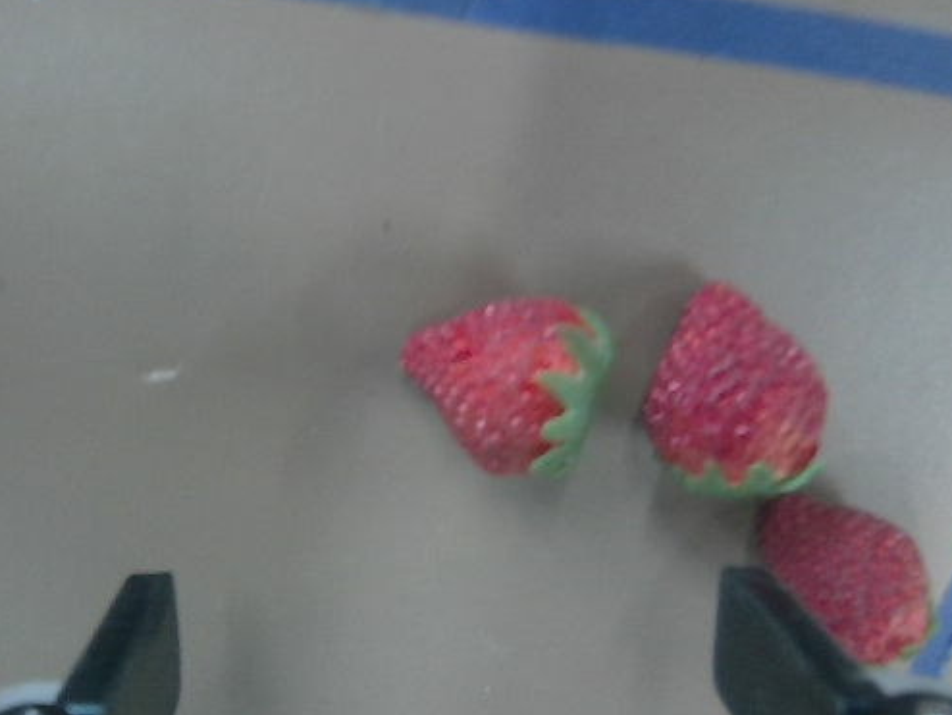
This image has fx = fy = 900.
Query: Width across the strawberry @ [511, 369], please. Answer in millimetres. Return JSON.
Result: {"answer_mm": 31}
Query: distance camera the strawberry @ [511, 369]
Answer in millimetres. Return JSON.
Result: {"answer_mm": 150}
